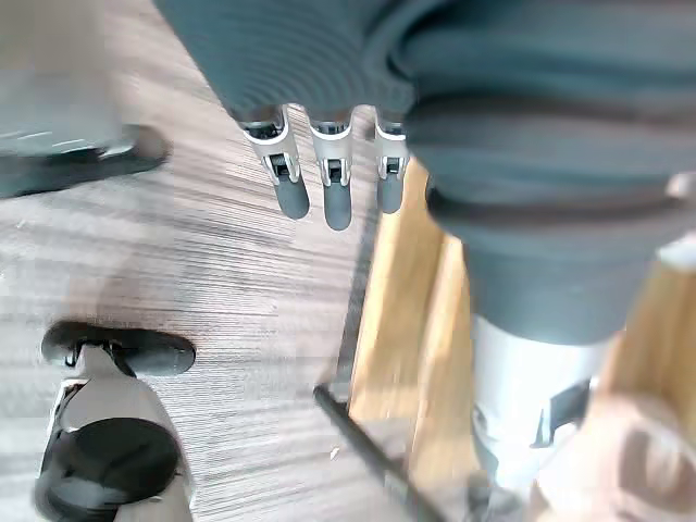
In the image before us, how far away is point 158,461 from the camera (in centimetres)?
23.9

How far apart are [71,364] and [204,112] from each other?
1.307 feet

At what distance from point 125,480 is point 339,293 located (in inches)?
17.55

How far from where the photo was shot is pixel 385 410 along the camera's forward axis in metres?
0.59

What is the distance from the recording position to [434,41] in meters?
0.04

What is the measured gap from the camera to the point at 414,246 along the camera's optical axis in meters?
0.57

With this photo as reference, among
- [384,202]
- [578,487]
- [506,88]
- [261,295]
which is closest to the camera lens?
[506,88]

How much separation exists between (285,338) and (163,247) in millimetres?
248

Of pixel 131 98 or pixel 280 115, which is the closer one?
pixel 280 115

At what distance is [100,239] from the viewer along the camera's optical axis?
17.73 inches

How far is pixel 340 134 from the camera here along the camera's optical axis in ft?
0.42

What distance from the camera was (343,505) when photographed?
70.1 centimetres

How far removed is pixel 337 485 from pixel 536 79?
2.647 ft

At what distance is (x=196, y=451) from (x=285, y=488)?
0.20 meters

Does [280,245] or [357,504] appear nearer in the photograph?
[280,245]

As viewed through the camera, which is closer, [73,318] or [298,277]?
[73,318]

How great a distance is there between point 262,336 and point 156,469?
34.0 cm

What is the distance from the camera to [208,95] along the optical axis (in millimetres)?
485

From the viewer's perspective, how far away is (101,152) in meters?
0.43

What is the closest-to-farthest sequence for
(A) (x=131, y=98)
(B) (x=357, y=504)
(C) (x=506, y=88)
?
(C) (x=506, y=88), (A) (x=131, y=98), (B) (x=357, y=504)

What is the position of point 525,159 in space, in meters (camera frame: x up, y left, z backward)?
(0.014, -0.021, -0.041)

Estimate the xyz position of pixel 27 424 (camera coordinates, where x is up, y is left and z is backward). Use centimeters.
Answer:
(-20.7, 44.5, -43.1)

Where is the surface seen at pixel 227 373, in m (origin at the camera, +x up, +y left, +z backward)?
(-0.174, 0.220, -0.553)
